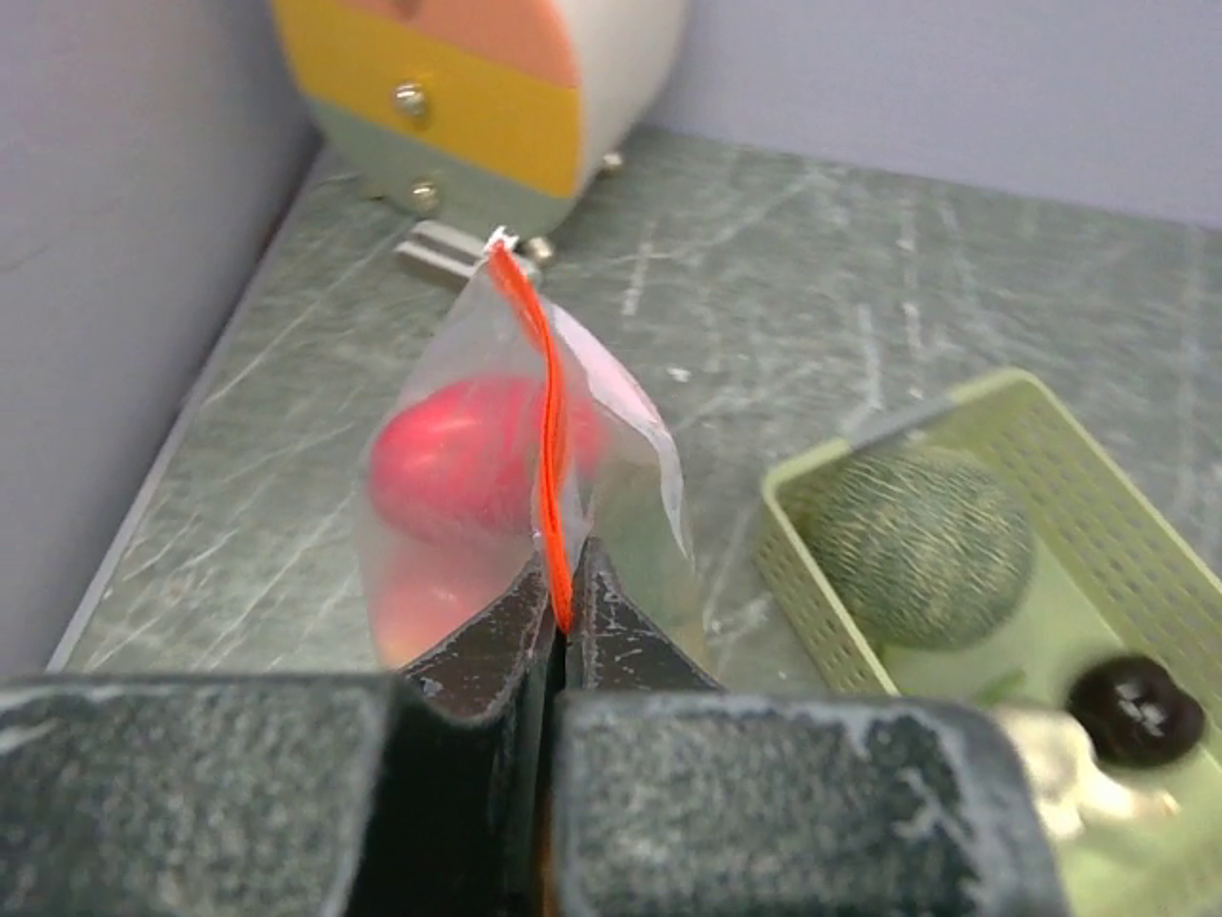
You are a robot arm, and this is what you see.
Between the grey-green netted melon and the pale green basket, the one that comes first in depth is the grey-green netted melon.
The estimated width of the grey-green netted melon is 4.0 inches.
